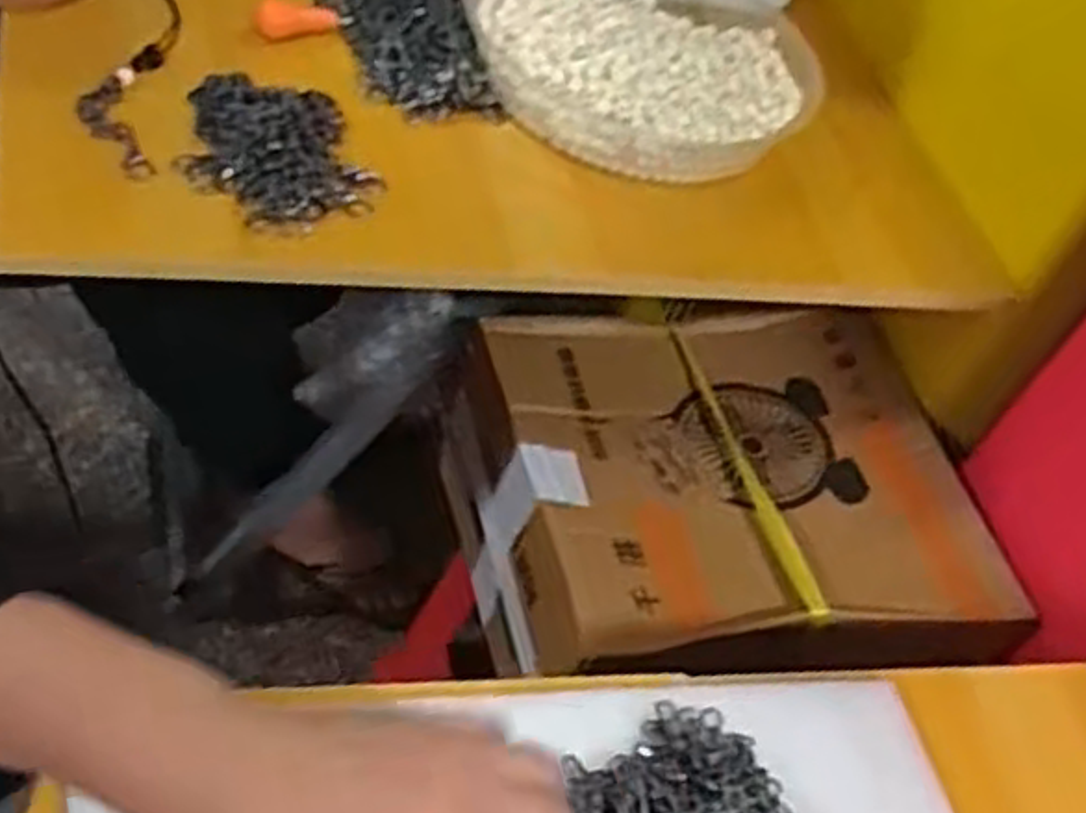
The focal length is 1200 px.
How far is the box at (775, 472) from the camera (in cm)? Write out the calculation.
Edges: (449, 506), (971, 495)
True span ≈ 35.7 cm
Apparent span = √((971 − 449)² + (506 − 495)²) = 522 px
Distance = focal length × true span / apparent span = 1200 × 35.7 / 522 = 82.1 cm
